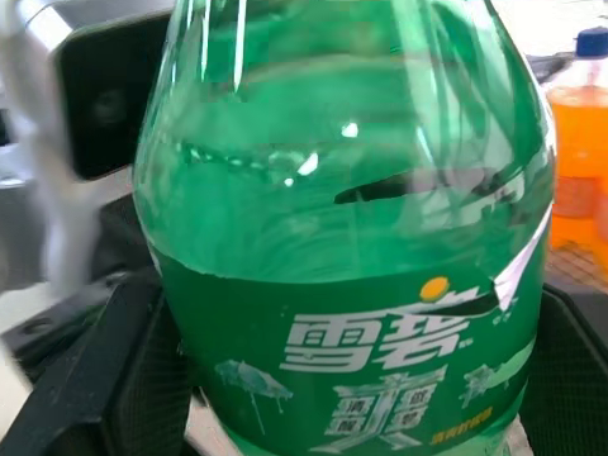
Input: distance camera the point at (x=153, y=223)
Output: 6.6 cm
Input: distance camera the point at (x=100, y=355)
Output: 6.4 cm
Input: distance camera the point at (x=563, y=299)
Output: 7.5 cm
Input: distance camera the point at (x=89, y=303)
Output: 11.4 cm
Input: distance camera the point at (x=371, y=443)
Output: 6.6 cm
